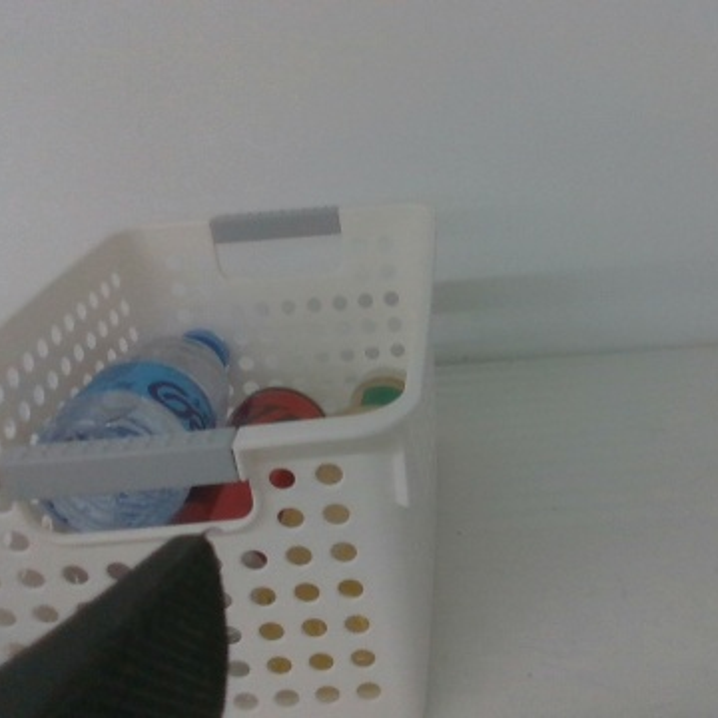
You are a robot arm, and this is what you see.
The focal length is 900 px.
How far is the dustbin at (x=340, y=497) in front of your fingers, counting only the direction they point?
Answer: 13.9 centimeters
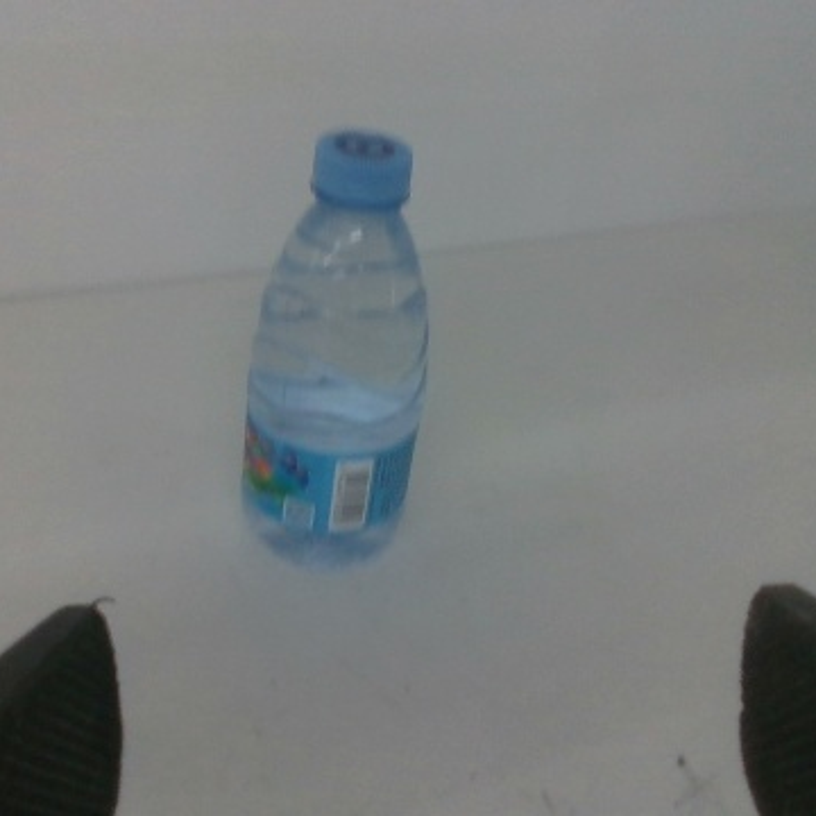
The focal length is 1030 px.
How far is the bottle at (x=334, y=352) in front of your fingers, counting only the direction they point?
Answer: 21.7 centimeters
